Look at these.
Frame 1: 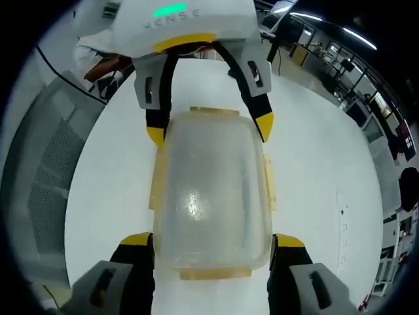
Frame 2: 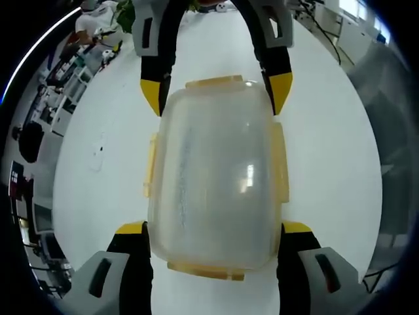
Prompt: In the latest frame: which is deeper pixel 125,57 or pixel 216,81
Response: pixel 125,57

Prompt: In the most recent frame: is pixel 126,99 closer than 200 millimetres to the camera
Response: no

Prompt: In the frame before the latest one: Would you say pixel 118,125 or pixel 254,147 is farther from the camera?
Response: pixel 118,125

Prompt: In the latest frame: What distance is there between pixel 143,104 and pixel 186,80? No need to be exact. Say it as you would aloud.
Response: one hundred two millimetres

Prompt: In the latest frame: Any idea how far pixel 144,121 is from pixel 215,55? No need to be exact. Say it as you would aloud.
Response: two hundred eight millimetres

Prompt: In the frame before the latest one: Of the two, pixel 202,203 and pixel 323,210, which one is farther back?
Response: pixel 323,210

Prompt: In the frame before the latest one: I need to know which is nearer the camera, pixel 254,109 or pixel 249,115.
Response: pixel 254,109

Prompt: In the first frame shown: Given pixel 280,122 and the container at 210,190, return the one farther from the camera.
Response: pixel 280,122

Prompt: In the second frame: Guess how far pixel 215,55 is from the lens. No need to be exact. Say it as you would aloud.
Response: two hundred forty-nine millimetres

